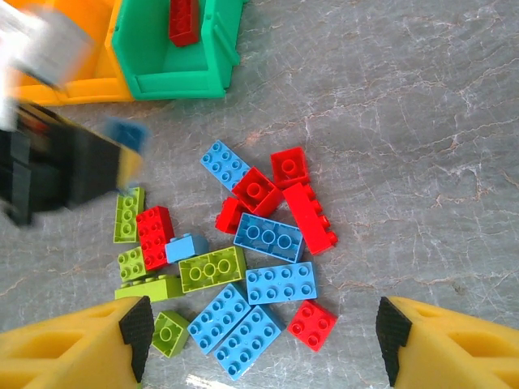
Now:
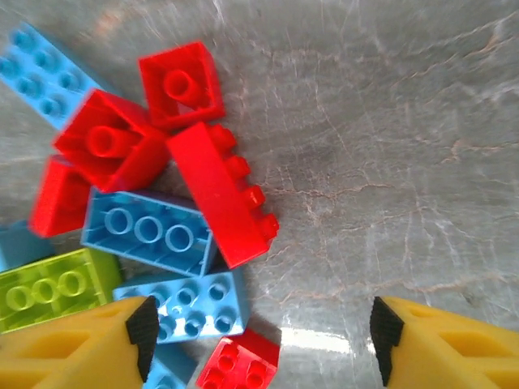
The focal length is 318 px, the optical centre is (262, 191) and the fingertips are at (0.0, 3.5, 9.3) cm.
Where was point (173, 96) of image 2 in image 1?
[286, 171]
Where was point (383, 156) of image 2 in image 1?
[397, 203]
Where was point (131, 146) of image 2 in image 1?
[266, 192]
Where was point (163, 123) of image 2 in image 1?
[280, 183]
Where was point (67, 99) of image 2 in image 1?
[233, 173]
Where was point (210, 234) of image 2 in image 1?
[300, 240]
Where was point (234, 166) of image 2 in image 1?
[315, 204]
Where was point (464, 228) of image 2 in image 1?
[448, 244]
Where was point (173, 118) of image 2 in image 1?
[285, 181]
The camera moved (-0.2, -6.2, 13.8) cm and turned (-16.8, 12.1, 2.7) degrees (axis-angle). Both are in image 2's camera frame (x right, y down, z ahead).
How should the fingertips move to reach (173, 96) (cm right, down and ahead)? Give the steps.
Match in image 1: (286, 171)
Lens distortion: small
With the camera's turn undone = (286, 171) rotated by (16.8, -12.1, -2.7) degrees = (214, 72)
Disparity in x = 214 - 173 = 41 px
Pixels from centre = 214 - 262 = -48 px
Depth = (focal length * move right - pixels from centre * move ahead) / disparity = (318 * (-0.2) - (-48) * 13.8) / 41 = (-63.6 - (-662.4)) / 41 = 598.8 / 41 = 14.6 cm
Right of the camera = (x - centre x) * depth / focal length = (173 - 262) * 14.6 / 318 = -4.1 cm
Down from the camera = (y - centre y) * depth / focal length = (96 - 191) * 14.6 / 318 = -4.4 cm
Offset = (right, down, depth) - fingertips = (-4.1, -4.4, 14.6) - (0.0, 3.5, 9.3) = (-4.1, -7.9, 5.3) cm
If I closed now, would that point be between the fingertips? no
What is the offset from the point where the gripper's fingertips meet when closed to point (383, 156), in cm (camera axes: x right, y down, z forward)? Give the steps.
Match in image 1: (397, 203)
Lens distortion: small
With the camera's turn undone = (397, 203) rotated by (16.8, -12.1, -2.7) degrees = (324, 105)
Disparity in x = 324 - 383 = -59 px
Pixels from centre = 324 - 262 = 62 px
Depth = (focal length * move right - pixels from centre * move ahead) / disparity = (318 * (-0.2) - 62 * 13.8) / (-59) = (-63.6 - 855.6) / (-59) = -919.2 / (-59) = 15.6 cm
Right of the camera = (x - centre x) * depth / focal length = (383 - 262) * 15.6 / 318 = 5.9 cm
Down from the camera = (y - centre y) * depth / focal length = (156 - 191) * 15.6 / 318 = -1.7 cm
Offset = (right, down, depth) - fingertips = (5.9, -1.7, 15.6) - (0.0, 3.5, 9.3) = (5.9, -5.2, 6.3) cm
If I closed now, would that point be between the fingertips? no
